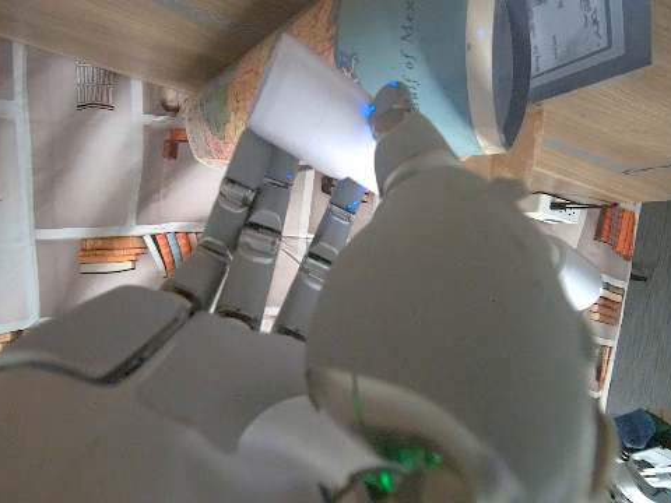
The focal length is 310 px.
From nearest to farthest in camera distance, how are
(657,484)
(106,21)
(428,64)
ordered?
(428,64) → (657,484) → (106,21)

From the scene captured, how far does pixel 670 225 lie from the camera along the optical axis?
5.256 feet

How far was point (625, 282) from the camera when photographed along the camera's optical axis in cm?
93.0

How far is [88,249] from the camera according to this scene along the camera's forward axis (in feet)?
1.818

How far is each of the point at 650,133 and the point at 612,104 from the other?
0.104m

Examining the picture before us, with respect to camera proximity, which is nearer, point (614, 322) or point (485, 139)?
point (485, 139)

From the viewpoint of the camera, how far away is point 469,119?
0.196 metres

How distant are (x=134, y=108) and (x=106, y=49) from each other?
0.368 ft

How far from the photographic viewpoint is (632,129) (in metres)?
0.444

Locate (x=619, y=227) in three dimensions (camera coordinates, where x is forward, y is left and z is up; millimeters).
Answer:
(910, -773, 60)

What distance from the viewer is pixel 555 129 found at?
476 mm

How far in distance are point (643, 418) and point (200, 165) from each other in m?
0.656

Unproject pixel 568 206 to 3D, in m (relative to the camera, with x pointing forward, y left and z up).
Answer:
(0.803, -0.563, 0.101)

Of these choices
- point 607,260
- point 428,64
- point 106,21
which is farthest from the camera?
point 607,260

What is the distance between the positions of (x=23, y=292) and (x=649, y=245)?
2.404 metres

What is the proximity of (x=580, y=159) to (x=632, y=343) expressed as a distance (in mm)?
1633

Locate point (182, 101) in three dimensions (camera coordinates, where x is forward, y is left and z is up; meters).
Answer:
(0.590, 0.298, 0.268)

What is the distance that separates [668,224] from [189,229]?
6.986 ft

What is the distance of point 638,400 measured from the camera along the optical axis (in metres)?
1.612

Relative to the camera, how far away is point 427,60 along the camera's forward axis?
0.184 metres

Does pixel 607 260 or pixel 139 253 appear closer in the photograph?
pixel 139 253

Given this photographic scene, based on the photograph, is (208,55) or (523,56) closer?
(523,56)

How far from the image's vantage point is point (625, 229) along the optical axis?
0.919 metres
